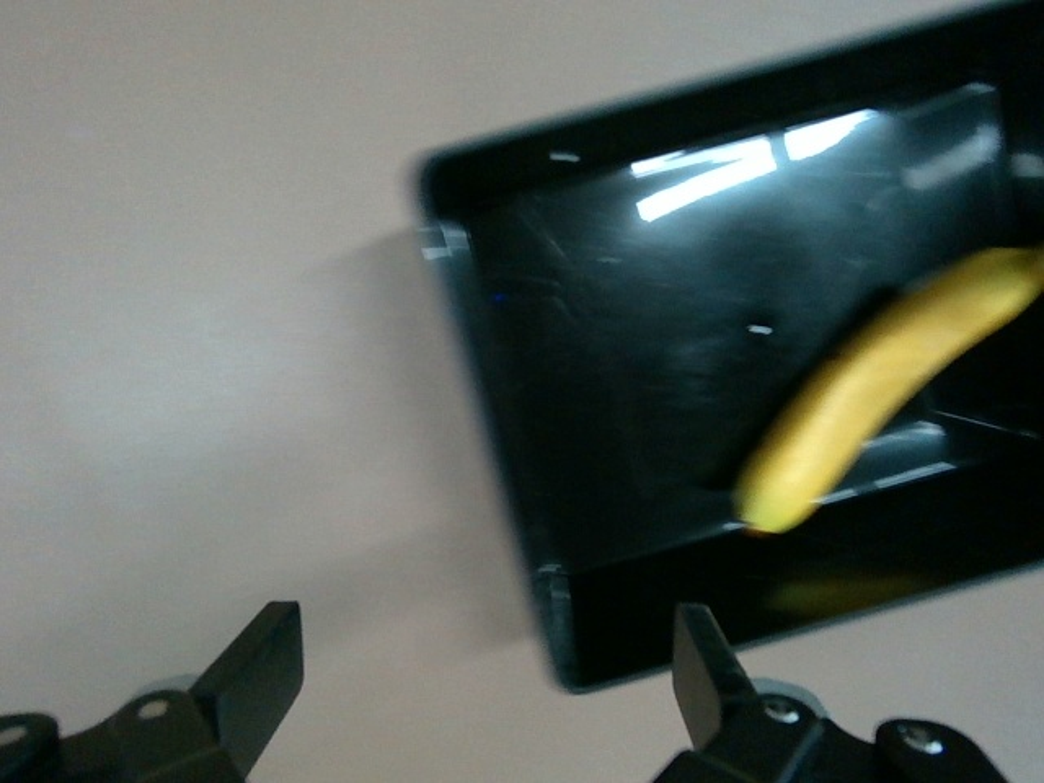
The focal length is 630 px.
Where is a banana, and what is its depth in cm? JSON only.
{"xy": [875, 392], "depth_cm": 33.0}
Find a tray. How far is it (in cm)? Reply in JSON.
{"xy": [563, 488], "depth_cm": 36.9}
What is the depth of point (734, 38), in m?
0.333
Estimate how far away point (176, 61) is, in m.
0.325
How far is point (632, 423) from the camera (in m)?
0.363
